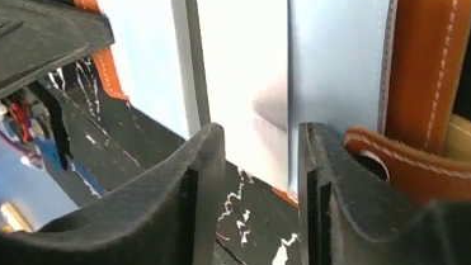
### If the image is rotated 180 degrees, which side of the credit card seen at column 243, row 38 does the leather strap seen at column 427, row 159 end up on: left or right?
Left

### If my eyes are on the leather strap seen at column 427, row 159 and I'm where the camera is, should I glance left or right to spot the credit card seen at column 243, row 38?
Left

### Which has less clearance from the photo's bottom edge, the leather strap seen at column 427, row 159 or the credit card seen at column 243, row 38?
The leather strap

